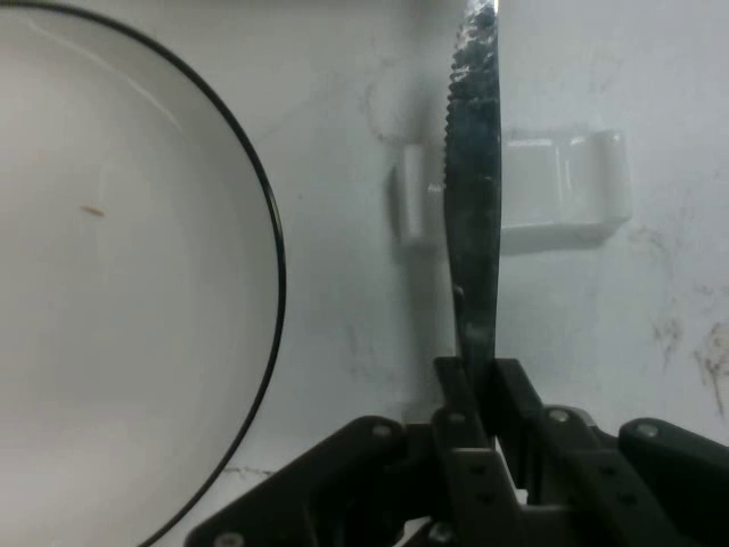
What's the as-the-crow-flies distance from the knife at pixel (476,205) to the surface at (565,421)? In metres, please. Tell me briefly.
0.065m
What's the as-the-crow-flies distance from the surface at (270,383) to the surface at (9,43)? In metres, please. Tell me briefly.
0.143m
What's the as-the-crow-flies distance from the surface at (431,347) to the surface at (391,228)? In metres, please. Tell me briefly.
0.042m
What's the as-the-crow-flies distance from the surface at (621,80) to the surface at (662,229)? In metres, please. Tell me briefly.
0.054m
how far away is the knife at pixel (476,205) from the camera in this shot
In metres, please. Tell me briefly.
The knife at pixel (476,205) sits about 0.180m away.
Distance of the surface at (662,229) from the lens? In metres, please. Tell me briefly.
Looks like 0.233m.
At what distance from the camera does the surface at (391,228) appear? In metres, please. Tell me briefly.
The camera is 0.234m from the surface at (391,228).
